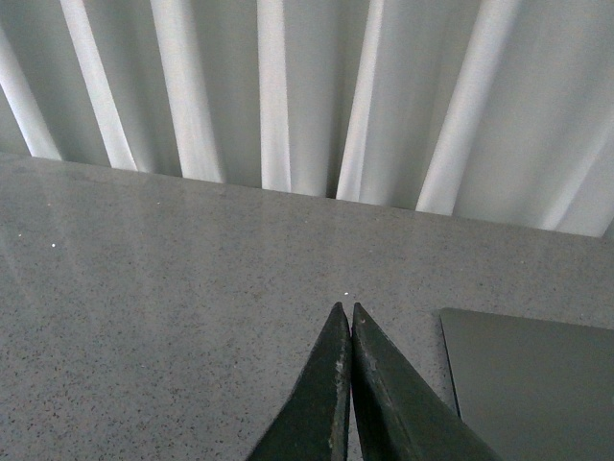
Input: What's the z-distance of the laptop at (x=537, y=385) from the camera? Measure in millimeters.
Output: 353 millimeters.
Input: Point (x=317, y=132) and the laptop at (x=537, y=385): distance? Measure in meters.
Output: 0.420 meters.
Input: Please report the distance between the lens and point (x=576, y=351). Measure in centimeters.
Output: 38.7 centimeters.
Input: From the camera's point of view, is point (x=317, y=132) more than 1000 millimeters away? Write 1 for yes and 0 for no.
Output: 0
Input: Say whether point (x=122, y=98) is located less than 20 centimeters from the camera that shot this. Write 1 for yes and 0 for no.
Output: 0
